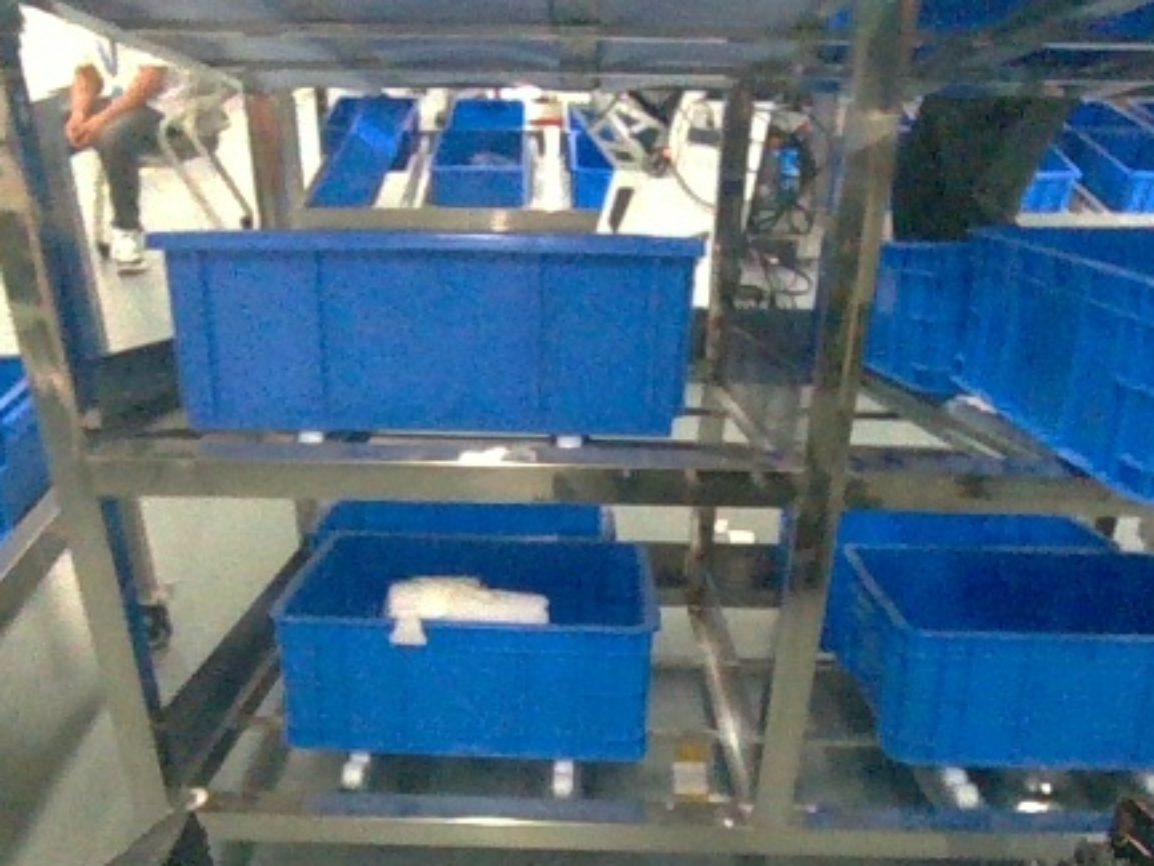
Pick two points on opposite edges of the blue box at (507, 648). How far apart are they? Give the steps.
True size ≈ 40.2 cm
Opposite edges: (280, 640), (647, 653)
Size in the image = √((647 − 280)² + (653 − 640)²) = 367 px
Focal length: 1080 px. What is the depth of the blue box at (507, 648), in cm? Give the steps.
Depth = focal length × true size ÷ size in the image = 1080 × 40.2 ÷ 367 = 118.3 cm
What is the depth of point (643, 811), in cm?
117.0
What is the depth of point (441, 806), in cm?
117.1
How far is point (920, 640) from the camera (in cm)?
117.7
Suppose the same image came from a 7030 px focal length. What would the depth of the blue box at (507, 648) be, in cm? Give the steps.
Depth = focal length × true size ÷ size in the image = 7030 × 40.2 ÷ 367 = 770.0 cm
